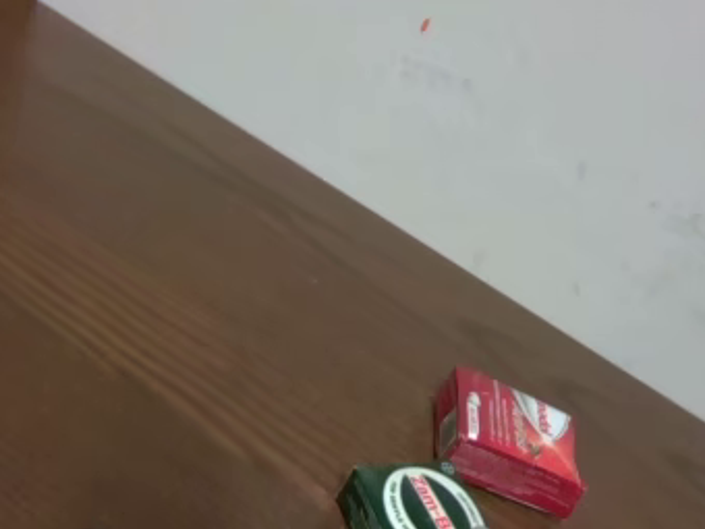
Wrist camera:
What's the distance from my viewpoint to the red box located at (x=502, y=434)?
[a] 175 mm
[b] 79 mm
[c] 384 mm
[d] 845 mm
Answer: [c]
